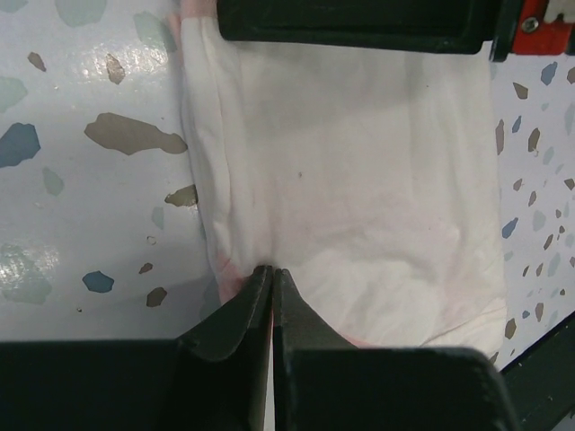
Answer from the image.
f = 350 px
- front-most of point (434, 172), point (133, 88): point (133, 88)
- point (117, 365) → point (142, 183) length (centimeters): 9.9
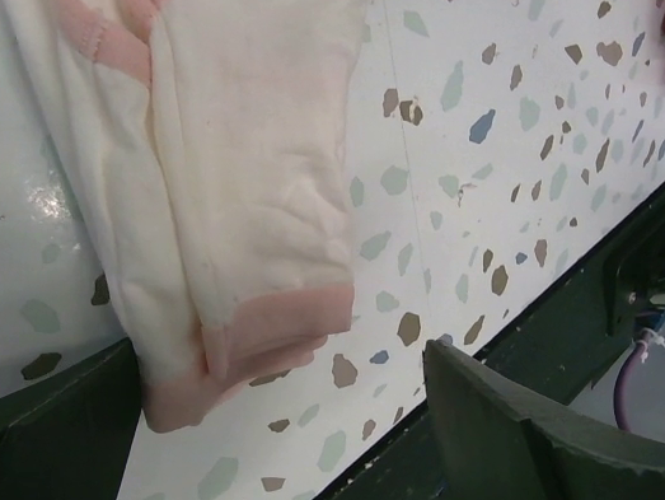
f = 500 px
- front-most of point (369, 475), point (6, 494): point (6, 494)
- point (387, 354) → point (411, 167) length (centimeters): 8.5
